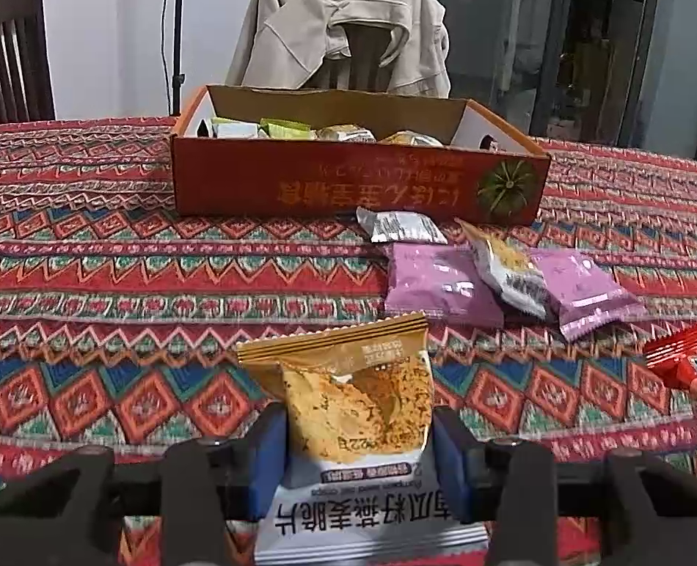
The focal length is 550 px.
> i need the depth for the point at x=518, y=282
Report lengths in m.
0.33 m.
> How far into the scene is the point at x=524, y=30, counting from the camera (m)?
2.40 m.
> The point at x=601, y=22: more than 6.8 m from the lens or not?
No.
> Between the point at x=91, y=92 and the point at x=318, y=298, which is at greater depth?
The point at x=91, y=92.
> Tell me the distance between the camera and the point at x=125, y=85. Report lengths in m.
1.83 m.
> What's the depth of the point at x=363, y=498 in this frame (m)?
0.12 m.
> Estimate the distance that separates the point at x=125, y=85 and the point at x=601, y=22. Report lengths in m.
3.25 m.
